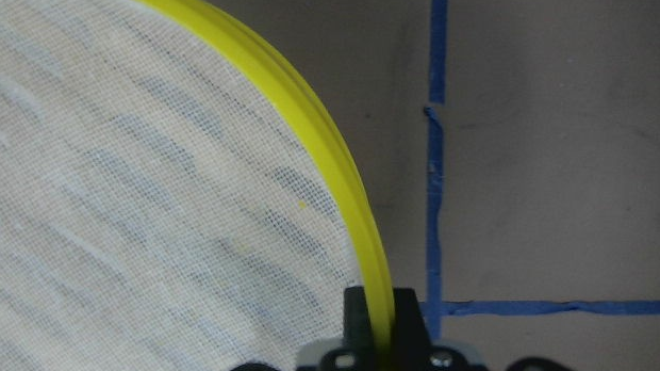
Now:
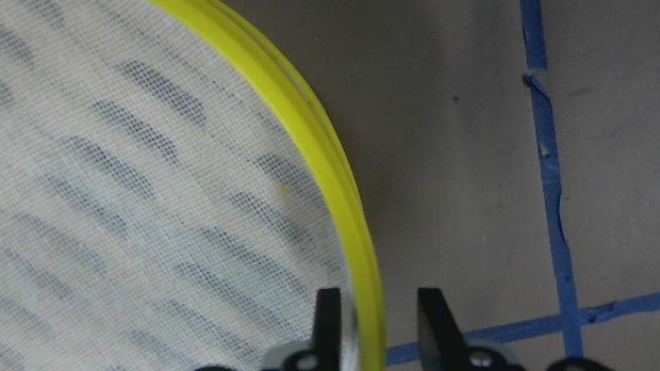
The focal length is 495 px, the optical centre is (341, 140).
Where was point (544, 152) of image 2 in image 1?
[431, 170]
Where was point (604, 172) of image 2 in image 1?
[478, 194]
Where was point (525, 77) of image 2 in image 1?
[425, 108]
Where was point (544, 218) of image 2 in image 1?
[424, 221]
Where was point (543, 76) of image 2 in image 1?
[439, 109]
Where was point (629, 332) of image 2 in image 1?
[481, 328]
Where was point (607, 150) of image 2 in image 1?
[483, 177]
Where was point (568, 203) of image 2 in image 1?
[445, 213]
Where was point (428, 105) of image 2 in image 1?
[345, 116]
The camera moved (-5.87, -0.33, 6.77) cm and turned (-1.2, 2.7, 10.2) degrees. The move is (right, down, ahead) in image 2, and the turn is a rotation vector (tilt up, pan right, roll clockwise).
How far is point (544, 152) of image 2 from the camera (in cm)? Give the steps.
Same point in image 1: (431, 170)
Lens distortion: small
Corrected for the turn = (431, 170) rotated by (1.2, -2.7, -10.2) degrees = (410, 145)
Shift in x = 410 - 544 = -134 px
Pixels from centre = 410 - 341 = 69 px
Depth = (focal length × move right - pixels from centre × move ahead) / shift = (495 × (-5.87) - 69 × 6.77) / (-134) = (-2905.65 - 467.13) / (-134) = -3372.78 / (-134) = 25.2 cm
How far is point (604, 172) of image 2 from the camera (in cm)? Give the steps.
Same point in image 1: (478, 194)
Lens distortion: small
Corrected for the turn = (478, 194) rotated by (1.2, -2.7, -10.2) degrees = (459, 160)
Shift in x = 459 - 604 = -145 px
Pixels from centre = 459 - 341 = 118 px
Depth = (focal length × move right - pixels from centre × move ahead) / shift = (495 × (-5.87) - 118 × 6.77) / (-145) = (-2905.65 - 798.86) / (-145) = -3704.51 / (-145) = 25.5 cm
